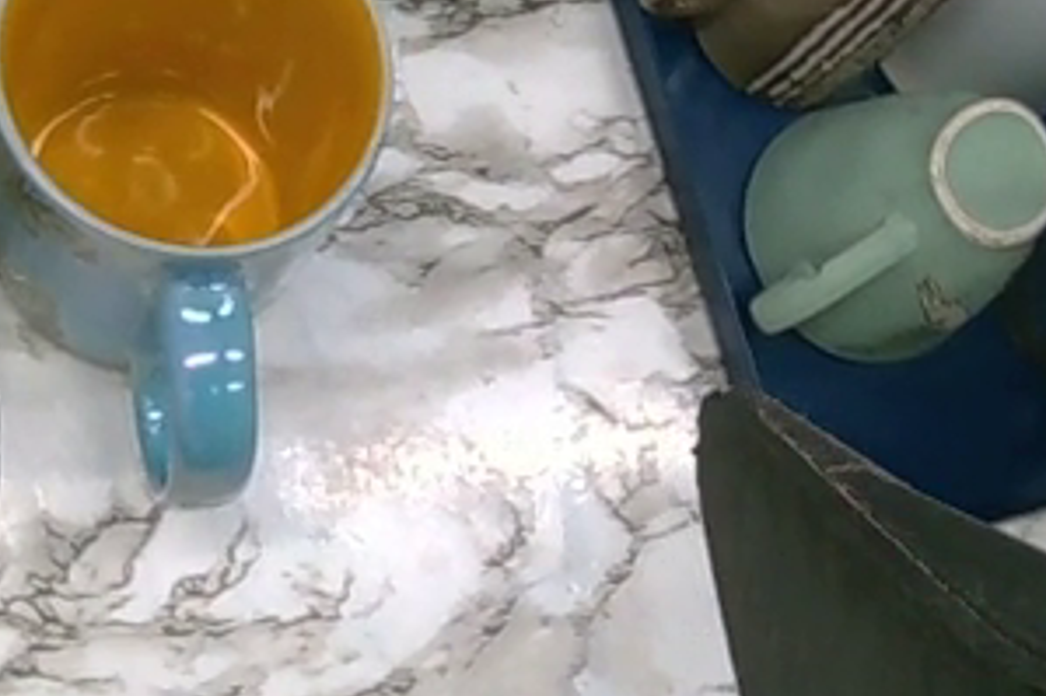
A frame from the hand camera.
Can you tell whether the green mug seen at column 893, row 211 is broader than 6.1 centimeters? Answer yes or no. yes
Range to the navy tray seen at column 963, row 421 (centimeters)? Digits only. 43.8
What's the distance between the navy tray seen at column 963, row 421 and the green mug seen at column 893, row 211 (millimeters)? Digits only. 92
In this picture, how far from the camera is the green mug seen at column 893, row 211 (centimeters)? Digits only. 38.8
